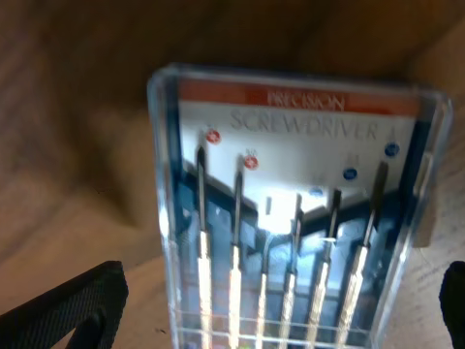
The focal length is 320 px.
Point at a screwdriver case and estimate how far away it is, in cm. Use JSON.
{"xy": [302, 132], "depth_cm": 9.0}
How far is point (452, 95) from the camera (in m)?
0.084
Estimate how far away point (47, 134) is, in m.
0.098
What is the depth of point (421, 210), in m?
0.099
